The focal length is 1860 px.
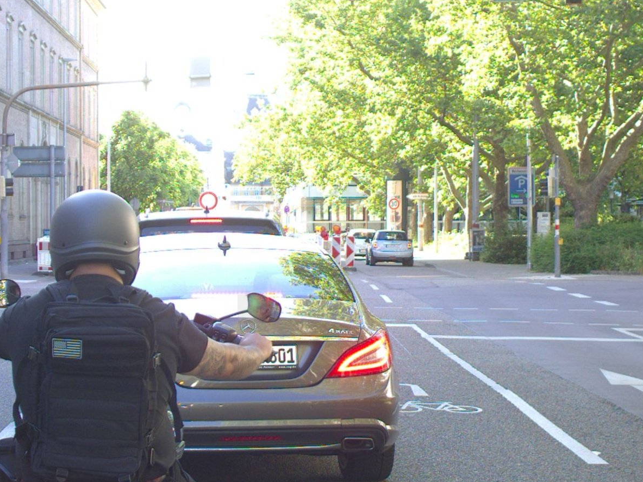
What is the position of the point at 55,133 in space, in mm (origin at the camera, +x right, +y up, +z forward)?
(-10566, 4213, 73643)

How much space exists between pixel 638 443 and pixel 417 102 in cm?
6062

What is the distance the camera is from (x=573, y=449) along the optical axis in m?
12.6

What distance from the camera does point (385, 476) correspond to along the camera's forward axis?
1052 cm

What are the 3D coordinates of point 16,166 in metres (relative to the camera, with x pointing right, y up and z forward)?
(-10.38, 2.52, 63.21)

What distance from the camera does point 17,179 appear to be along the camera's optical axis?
2496 inches

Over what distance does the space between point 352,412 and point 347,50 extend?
6731 cm

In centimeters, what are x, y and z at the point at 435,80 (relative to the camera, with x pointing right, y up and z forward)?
(425, 599, 6985)

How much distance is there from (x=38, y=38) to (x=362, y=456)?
6108 centimetres

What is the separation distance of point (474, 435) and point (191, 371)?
840cm

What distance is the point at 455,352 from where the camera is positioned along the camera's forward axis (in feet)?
71.1

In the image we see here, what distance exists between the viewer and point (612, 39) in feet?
165

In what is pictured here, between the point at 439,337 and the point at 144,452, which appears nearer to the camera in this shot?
the point at 144,452

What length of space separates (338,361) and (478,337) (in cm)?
1546

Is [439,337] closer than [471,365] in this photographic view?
No

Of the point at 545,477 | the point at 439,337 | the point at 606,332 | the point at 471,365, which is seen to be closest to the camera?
the point at 545,477

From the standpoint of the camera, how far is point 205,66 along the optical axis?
5184 centimetres

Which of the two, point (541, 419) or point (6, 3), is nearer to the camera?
point (541, 419)

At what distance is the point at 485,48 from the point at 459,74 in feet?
35.3

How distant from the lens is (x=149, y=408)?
192 inches

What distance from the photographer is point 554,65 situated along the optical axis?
193 feet

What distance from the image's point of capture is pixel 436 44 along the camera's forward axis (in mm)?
69099

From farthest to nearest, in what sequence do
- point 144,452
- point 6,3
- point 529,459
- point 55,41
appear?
point 55,41
point 6,3
point 529,459
point 144,452
